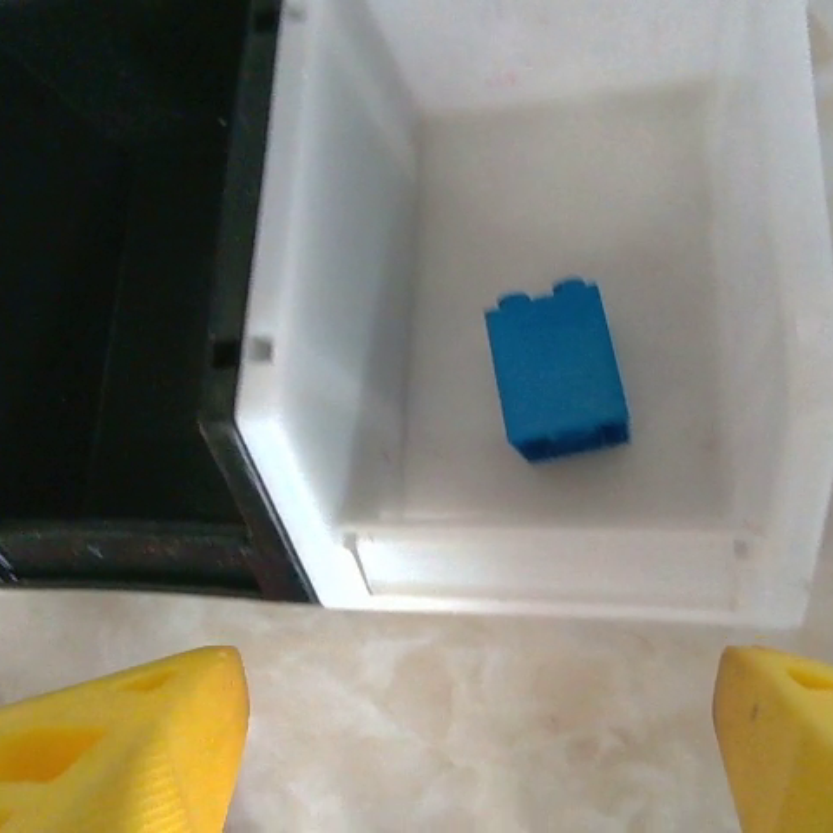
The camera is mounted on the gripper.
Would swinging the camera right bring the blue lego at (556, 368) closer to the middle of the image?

Yes.

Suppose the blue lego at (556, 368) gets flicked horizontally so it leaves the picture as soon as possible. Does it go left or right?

Right.

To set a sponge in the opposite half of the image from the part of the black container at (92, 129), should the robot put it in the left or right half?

Right.

